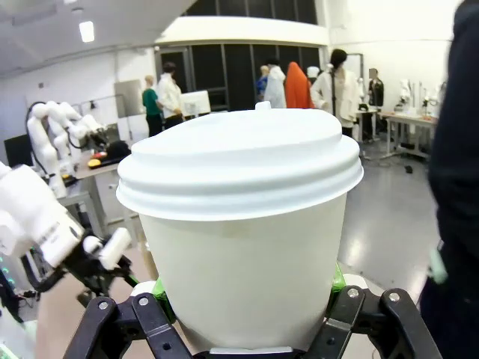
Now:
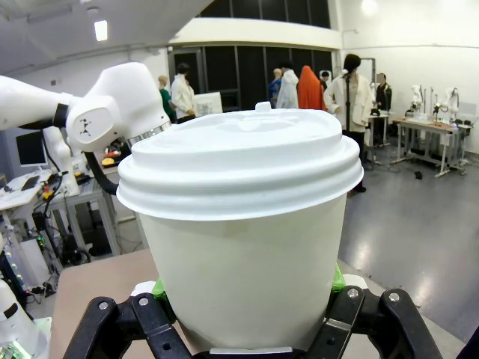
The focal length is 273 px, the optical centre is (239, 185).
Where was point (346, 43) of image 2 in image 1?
[333, 39]
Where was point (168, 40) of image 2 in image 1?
[154, 39]
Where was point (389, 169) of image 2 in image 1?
[379, 164]
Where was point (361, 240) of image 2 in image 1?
[352, 235]
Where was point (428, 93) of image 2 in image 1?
[417, 87]
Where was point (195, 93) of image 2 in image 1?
[182, 92]
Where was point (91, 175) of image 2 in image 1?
[78, 177]
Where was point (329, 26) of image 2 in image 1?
[316, 22]
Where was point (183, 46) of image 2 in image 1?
[170, 46]
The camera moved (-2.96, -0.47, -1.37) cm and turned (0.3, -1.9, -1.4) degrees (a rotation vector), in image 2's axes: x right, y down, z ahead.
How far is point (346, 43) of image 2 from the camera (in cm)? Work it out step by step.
Match in image 1: (333, 39)
Lens distortion: too large to triangulate
Depth ≈ 618.3 cm
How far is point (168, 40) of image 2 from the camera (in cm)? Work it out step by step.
Match in image 1: (154, 39)
Lens distortion: too large to triangulate
Depth ≈ 516.4 cm
